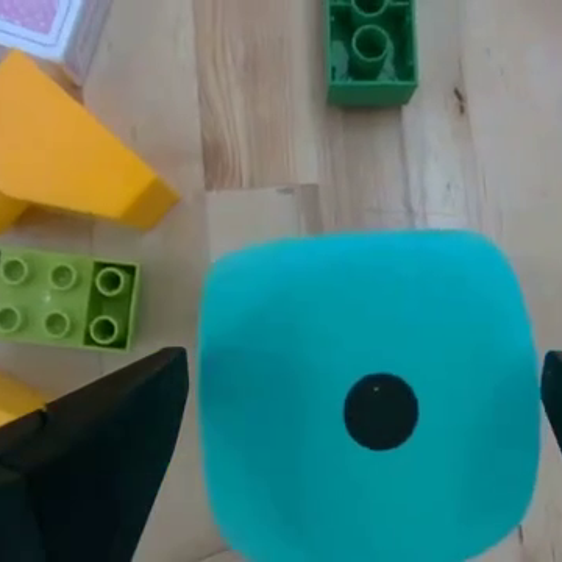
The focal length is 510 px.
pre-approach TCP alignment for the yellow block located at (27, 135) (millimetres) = left: 105 / up: 43
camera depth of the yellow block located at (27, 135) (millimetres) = 162
